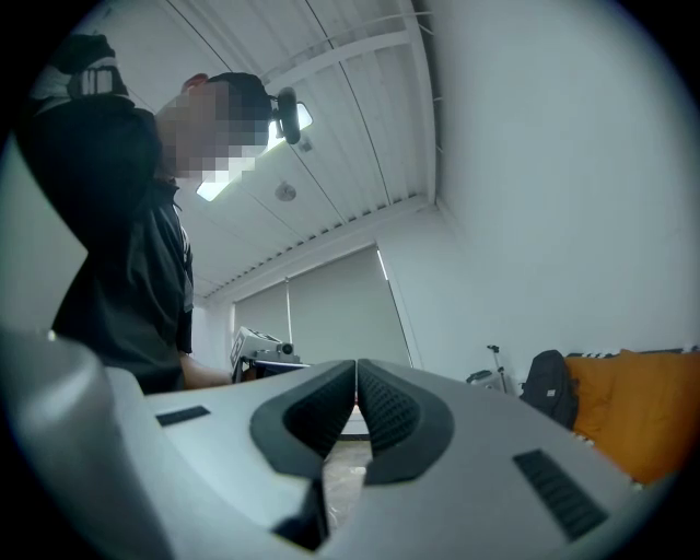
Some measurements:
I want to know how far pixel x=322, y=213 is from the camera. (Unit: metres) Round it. 2.13 metres
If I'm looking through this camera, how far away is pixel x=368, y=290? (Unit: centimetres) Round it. 218 centimetres
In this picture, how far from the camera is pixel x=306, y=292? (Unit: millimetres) 2546 millimetres
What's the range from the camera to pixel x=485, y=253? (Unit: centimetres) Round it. 141 centimetres
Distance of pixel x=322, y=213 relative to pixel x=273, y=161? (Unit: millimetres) 912 millimetres
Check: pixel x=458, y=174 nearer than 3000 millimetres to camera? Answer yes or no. yes
